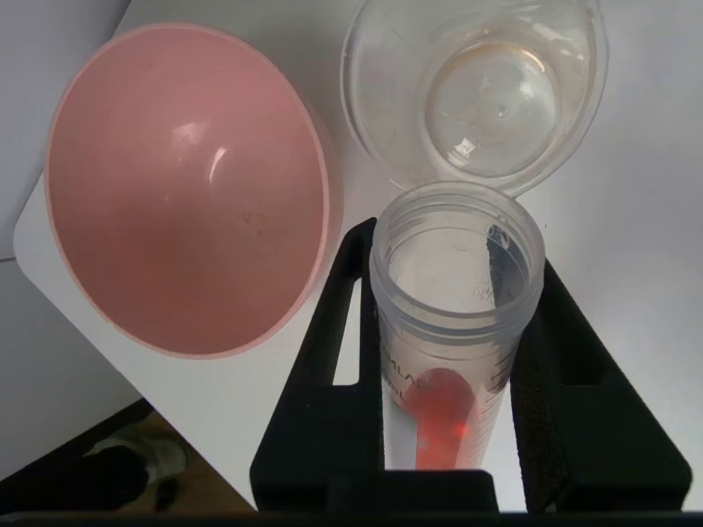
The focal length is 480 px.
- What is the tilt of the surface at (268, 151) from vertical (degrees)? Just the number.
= 82
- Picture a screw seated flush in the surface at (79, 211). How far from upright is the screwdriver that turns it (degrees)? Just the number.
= 74
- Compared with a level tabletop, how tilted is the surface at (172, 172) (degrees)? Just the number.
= 52
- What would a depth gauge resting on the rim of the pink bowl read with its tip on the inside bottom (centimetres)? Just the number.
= 7.0
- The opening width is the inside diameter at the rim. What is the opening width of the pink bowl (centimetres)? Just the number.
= 14.0
